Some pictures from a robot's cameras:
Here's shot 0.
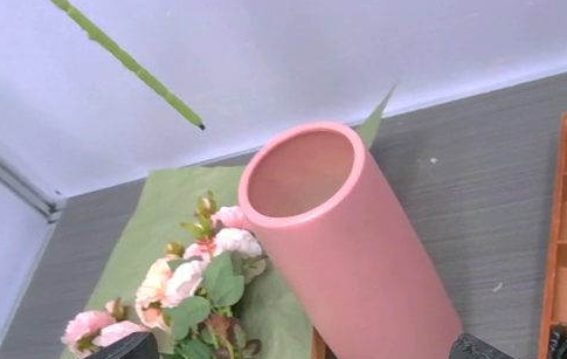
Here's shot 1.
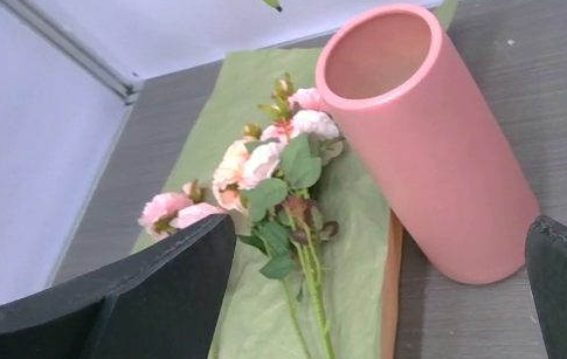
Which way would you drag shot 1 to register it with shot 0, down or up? Down
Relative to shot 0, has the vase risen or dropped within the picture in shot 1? Risen
